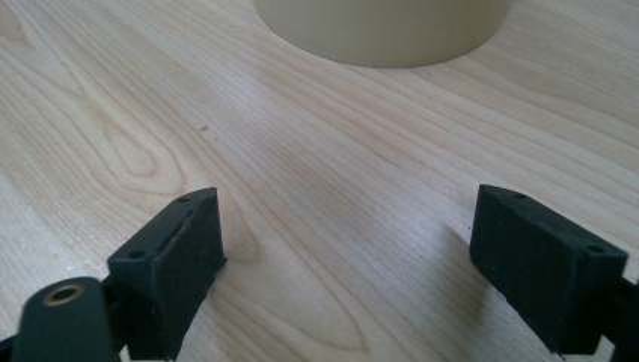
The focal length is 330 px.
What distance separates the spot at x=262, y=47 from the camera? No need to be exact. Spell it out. fifteen centimetres
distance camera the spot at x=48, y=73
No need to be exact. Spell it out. fourteen centimetres
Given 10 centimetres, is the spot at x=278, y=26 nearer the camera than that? no
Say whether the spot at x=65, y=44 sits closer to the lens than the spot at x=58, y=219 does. no
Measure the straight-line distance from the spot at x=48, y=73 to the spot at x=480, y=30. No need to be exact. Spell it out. nineteen centimetres
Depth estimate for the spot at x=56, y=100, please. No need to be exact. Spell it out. thirteen centimetres
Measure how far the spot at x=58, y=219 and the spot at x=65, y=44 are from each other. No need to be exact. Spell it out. nine centimetres
